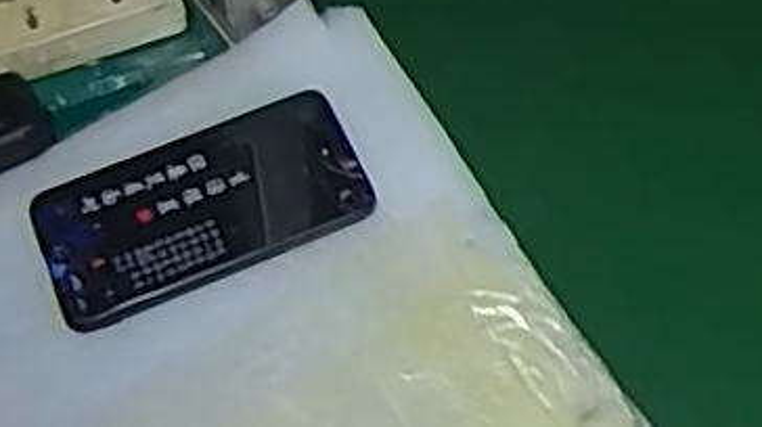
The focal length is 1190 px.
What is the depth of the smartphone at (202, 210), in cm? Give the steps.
Edge pixels: (46, 268), (352, 145)
Physical span across the line of sight ≈ 15.9 cm
Apparent span = √((352 - 46)² + (268 - 145)²) = 330 px
Depth = focal length · physical span / apparent span = 1190 · 15.9 / 330 = 57.3 cm
